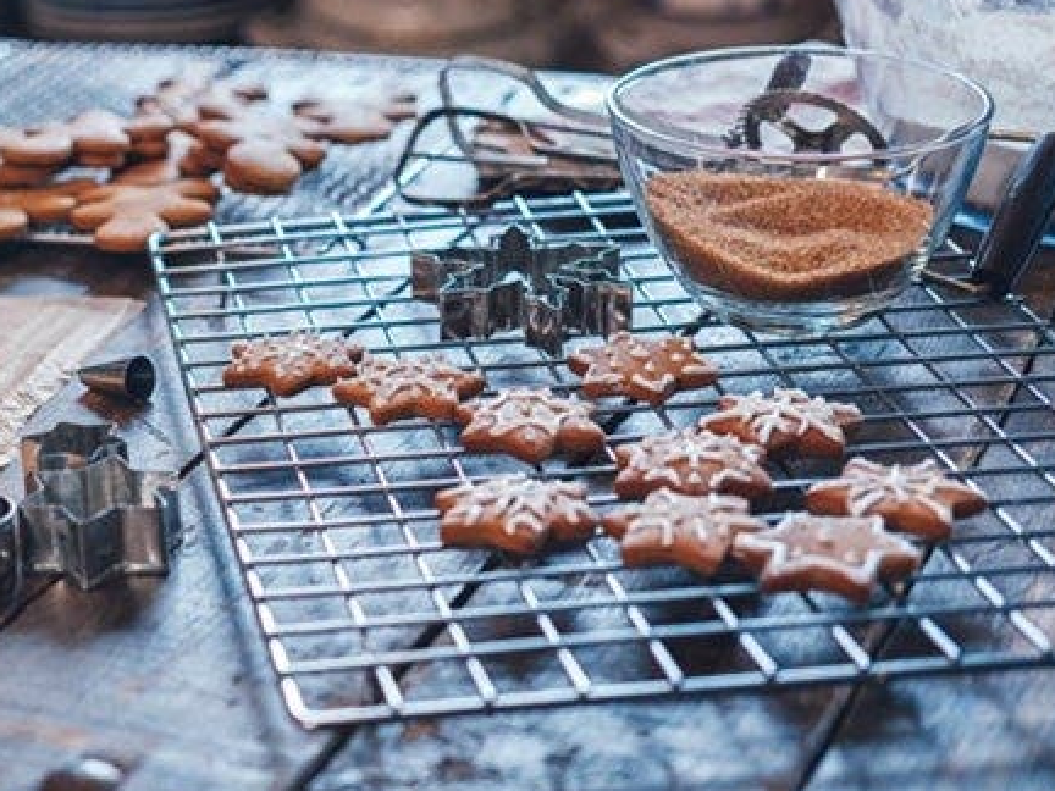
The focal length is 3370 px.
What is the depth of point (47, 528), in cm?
113.7
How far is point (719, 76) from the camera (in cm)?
137.7
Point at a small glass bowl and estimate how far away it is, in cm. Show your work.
Position in the image: (792, 194)
Edges: (626, 179), (973, 169)
Span in the image = sqrt((973 - 626)^2 + (179 - 169)^2) = 347 px
Real span: about 13.0 cm
Distance = focal length * real span / span in the image = 3370 * 13.0 / 347 = 126.3 cm
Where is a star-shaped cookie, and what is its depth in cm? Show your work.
Position in the image: (826, 555)
Edges: (731, 552), (917, 557)
Span in the image = sqrt((917 - 731)^2 + (557 - 552)^2) = 186 px
Real span: about 5.9 cm
Distance = focal length * real span / span in the image = 3370 * 5.9 / 186 = 106.9 cm
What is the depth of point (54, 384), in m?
1.29
